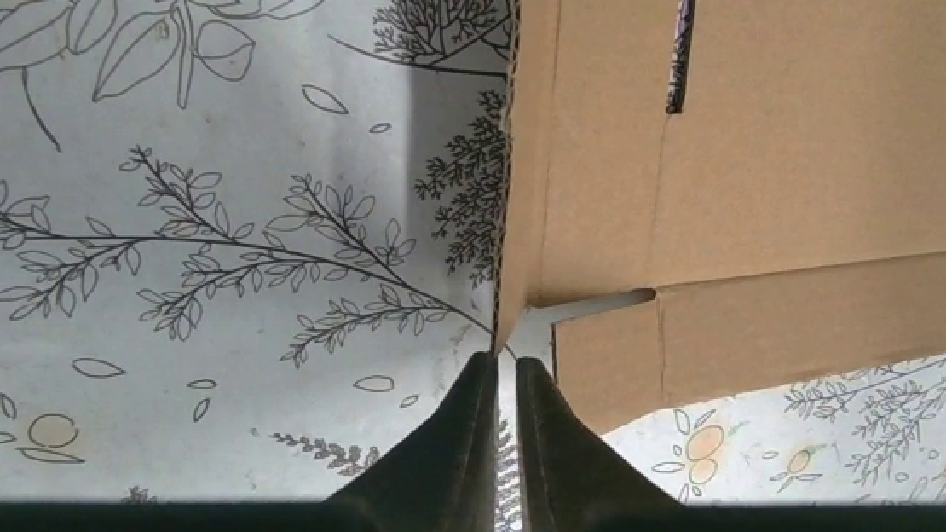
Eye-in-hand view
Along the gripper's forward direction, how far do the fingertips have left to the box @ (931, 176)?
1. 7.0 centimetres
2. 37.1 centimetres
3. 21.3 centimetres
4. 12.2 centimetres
1. 7.0 centimetres

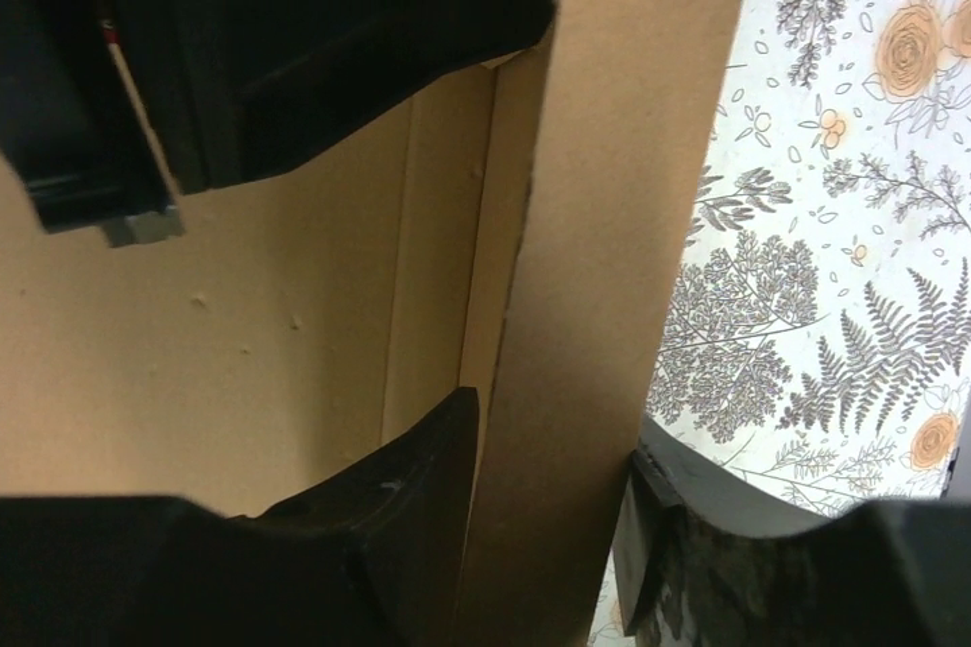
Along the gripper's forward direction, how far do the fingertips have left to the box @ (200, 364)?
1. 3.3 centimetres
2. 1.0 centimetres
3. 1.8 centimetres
1. 3.3 centimetres

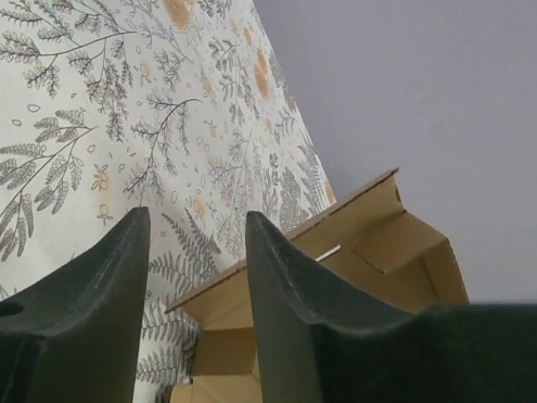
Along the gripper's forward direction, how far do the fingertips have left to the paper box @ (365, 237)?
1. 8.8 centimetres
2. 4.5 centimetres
2. 4.5 centimetres

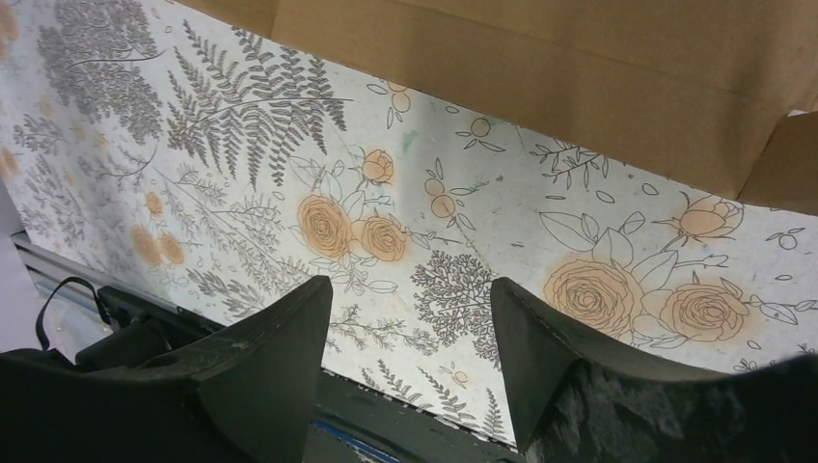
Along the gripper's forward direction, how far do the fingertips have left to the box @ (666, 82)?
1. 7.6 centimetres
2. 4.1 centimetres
2. 4.1 centimetres

